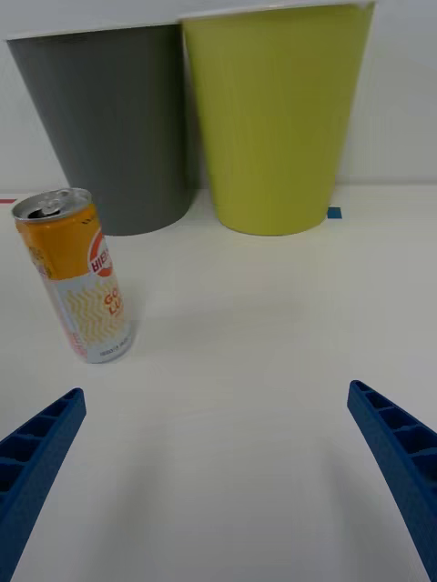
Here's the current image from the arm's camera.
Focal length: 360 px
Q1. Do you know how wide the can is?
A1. 4.9 cm.

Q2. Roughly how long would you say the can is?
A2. 13.7 cm.

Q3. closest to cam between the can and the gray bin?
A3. The can.

